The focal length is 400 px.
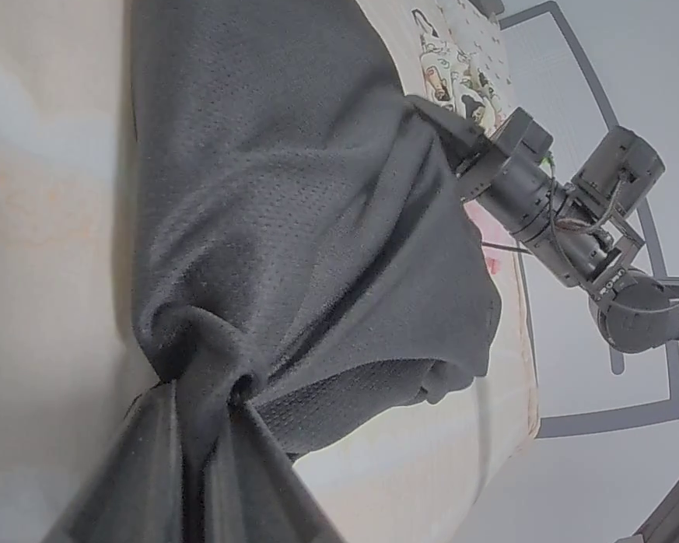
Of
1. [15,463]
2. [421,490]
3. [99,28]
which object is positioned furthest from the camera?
[421,490]

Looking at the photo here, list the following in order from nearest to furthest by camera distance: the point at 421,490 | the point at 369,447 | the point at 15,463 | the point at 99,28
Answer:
the point at 15,463, the point at 99,28, the point at 369,447, the point at 421,490

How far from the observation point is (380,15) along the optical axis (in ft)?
1.308

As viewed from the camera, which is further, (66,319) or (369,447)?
(369,447)

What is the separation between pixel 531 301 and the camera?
129.6cm

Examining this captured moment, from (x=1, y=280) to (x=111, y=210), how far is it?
31 millimetres

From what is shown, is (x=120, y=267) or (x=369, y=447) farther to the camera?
(x=369, y=447)

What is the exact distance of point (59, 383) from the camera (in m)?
0.066

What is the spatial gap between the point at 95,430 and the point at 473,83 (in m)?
0.614

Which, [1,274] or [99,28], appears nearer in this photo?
[1,274]

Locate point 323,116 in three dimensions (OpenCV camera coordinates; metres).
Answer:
(-0.004, -0.054, 0.139)

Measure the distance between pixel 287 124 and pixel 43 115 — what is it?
0.074m

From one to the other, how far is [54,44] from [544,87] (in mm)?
1665

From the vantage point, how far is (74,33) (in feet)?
0.237

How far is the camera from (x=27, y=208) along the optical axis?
0.202 ft

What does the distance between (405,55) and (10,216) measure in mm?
495

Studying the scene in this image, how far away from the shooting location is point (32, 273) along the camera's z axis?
6.2 centimetres

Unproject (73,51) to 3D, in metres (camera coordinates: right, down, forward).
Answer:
(-0.061, -0.052, 0.072)

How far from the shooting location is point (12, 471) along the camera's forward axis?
0.179 feet

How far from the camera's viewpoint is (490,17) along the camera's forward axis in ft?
4.952

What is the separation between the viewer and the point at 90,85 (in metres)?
0.077

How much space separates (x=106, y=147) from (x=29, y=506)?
80mm

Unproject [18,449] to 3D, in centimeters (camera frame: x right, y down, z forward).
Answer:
(-5.4, 3.6, 5.6)
